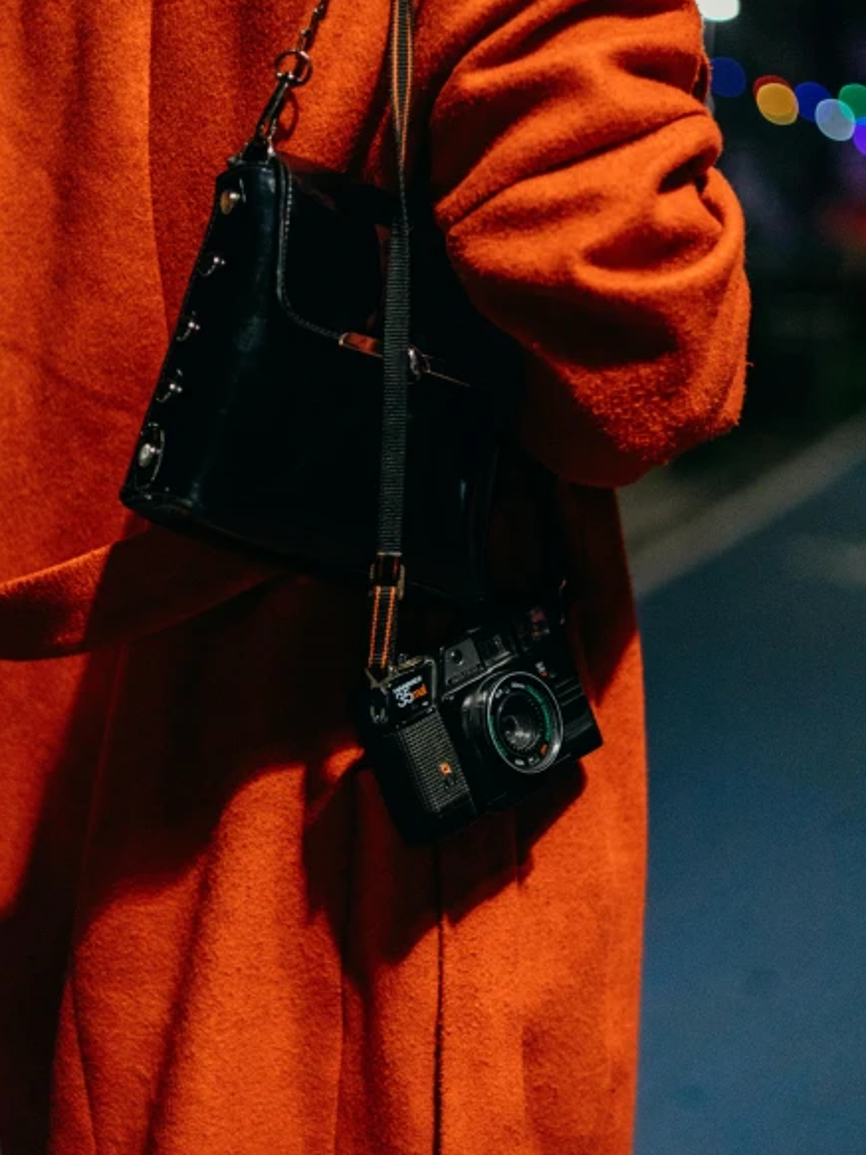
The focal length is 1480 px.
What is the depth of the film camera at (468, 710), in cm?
100.0
